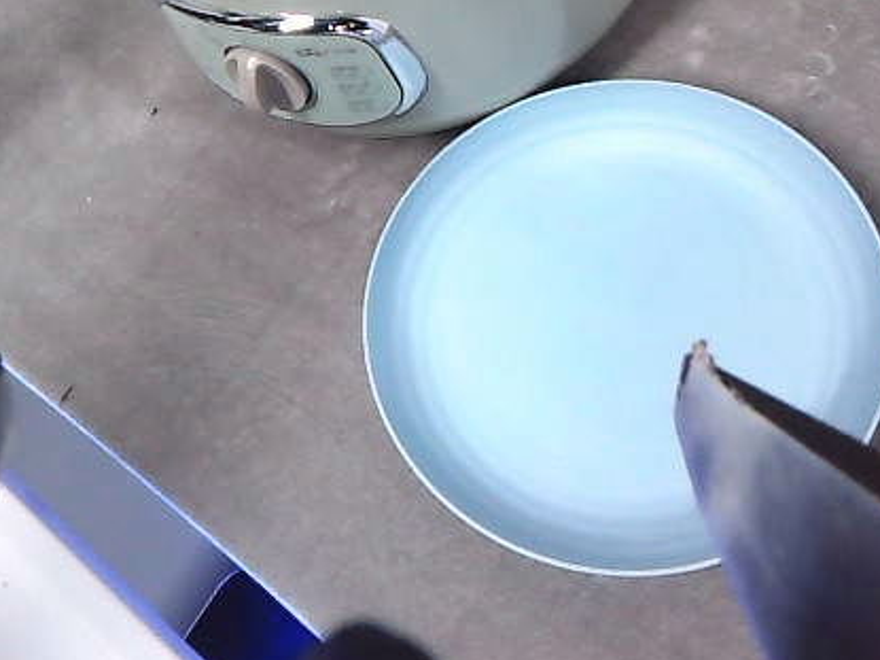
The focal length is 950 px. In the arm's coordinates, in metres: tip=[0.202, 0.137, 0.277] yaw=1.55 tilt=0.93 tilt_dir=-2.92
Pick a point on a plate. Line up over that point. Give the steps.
Plate: pixel (628, 327)
Where the gripper would land: (558, 615)
Gap right in the image ~ 0.041 m
Gap up in the image ~ 0.105 m
Image right, in the arm's axes = (cos(yaw), sin(yaw)) = (cos(1.55), sin(1.55)) = (0.021, 1.000)
Image up, in the arm's axes = (-sin(yaw), cos(yaw)) = (-1.000, 0.021)
Move = gap right * image right + gap up * image up = 0.041 * (0.021, 1.000) + 0.105 * (-1.000, 0.021) = (-0.104, 0.043) m
Goal = tip + move = (0.202, 0.137) + (-0.104, 0.043) = (0.098, 0.180) m
Distance to move = sqrt((-0.104)**2 + 0.043**2) = 0.113 m
Lined up before the move (within 0.02 m)? 0.113 >= 0.02, so no
